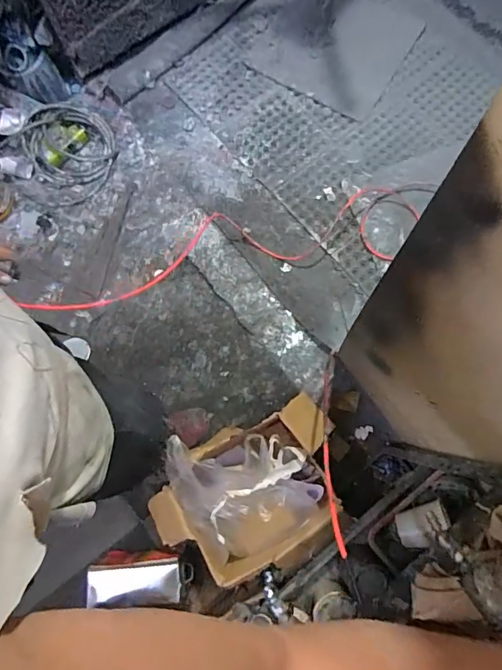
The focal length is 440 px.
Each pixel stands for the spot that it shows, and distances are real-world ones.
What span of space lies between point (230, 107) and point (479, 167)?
5.036 feet

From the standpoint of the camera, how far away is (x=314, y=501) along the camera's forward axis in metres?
1.189

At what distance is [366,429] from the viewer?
1.352m

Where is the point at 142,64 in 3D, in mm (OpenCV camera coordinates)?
(-418, -1045, 1706)

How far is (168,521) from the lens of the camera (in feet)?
3.956

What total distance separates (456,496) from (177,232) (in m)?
1.178

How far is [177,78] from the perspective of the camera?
5.585 ft

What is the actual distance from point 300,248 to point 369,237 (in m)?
0.242

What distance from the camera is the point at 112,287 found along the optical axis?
1.518 metres

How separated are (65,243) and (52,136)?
0.409 m

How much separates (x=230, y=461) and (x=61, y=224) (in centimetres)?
102.0

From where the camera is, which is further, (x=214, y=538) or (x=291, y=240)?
(x=291, y=240)

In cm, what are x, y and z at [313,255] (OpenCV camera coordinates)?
(21.6, -27.0, 150.1)

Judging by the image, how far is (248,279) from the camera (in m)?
1.498

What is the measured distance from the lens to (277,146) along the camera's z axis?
1607 millimetres

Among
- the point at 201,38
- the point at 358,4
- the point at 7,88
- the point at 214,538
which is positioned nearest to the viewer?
the point at 214,538

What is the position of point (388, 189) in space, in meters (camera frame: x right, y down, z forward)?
(0.484, -0.507, 1.533)

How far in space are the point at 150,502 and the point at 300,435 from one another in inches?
18.21

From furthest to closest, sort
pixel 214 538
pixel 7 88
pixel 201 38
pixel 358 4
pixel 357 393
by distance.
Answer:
pixel 358 4, pixel 201 38, pixel 7 88, pixel 357 393, pixel 214 538

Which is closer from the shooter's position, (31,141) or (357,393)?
(357,393)

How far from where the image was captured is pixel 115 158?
1641 millimetres

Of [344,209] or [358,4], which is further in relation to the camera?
[358,4]

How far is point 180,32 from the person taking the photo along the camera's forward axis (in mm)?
1698
